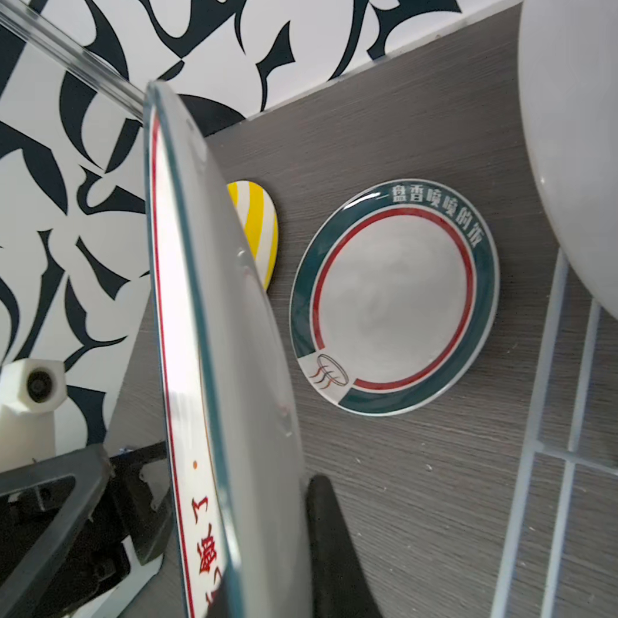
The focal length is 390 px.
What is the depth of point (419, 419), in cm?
31.1
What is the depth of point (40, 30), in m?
0.620
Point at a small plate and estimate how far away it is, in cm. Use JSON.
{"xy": [393, 301], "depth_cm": 35.6}
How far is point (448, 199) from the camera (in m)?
0.333
